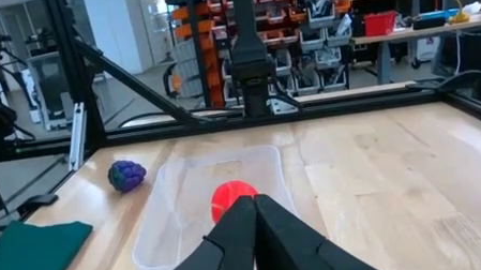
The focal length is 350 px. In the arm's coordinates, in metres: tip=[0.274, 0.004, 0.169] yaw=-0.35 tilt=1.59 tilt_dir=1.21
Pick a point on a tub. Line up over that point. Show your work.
Tub: pixel (168, 212)
Where the gripper would land: below the image
Offset right in the image ≈ -0.104 m
Offset up in the image ≈ 0.309 m
Image right, in the arm's axes = (cos(yaw), sin(yaw)) = (cos(-0.35), sin(-0.35)) = (0.939, -0.343)
Image up, in the arm's axes = (-sin(yaw), cos(yaw)) = (0.343, 0.939)
Move = offset right · image right + offset up · image up = -0.104 · (0.939, -0.343) + 0.309 · (0.343, 0.939) = (0.008, 0.326) m
New position = tip + move = (0.274, 0.004) + (0.008, 0.326) = (0.282, 0.330) m
Length of the move = √(0.008² + 0.326²) = 0.326 m
Lined up to begin with (within 0.02 m)? 0.326 ≥ 0.02, so no
